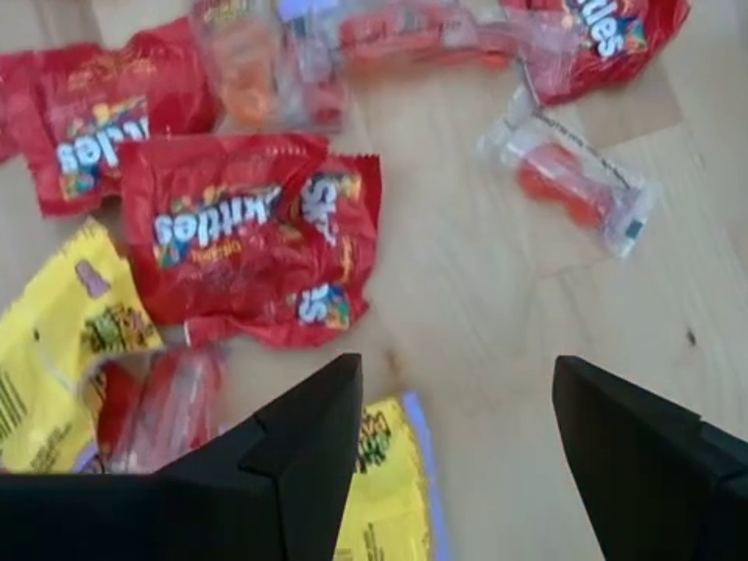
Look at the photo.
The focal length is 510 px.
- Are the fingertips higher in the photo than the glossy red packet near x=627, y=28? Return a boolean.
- False.
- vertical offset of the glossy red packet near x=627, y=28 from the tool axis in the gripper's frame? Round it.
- Up 0.08 m.
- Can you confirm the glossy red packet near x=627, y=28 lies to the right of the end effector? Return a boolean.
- True
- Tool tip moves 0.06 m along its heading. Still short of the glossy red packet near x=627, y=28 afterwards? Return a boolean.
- True
